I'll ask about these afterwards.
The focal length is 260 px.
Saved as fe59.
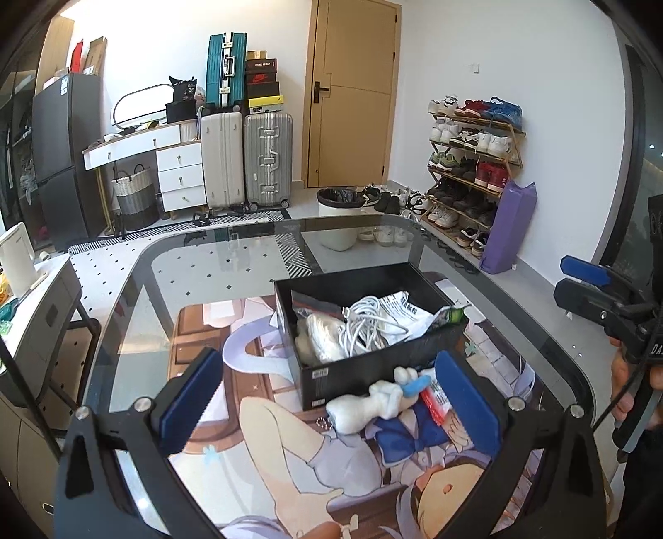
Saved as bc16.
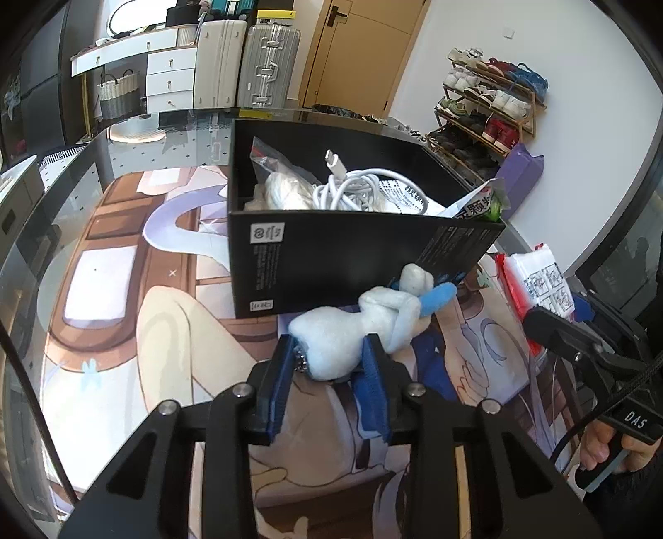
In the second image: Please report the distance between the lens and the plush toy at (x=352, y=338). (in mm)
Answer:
roughly 119mm
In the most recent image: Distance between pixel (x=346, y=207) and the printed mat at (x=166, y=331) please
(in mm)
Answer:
roughly 118mm
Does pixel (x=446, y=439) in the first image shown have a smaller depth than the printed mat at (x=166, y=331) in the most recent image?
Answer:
no
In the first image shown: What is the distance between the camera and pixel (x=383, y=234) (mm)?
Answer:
roughly 623mm
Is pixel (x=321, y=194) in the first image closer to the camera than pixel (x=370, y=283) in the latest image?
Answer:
no
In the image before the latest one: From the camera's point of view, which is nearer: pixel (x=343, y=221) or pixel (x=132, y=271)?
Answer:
pixel (x=132, y=271)
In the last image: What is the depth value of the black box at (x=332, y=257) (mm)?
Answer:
roughly 118mm
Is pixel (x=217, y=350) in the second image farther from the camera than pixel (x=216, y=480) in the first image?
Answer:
no
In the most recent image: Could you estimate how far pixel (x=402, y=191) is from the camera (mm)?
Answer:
roughly 207mm
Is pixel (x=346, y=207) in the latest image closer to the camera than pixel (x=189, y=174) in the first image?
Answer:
yes
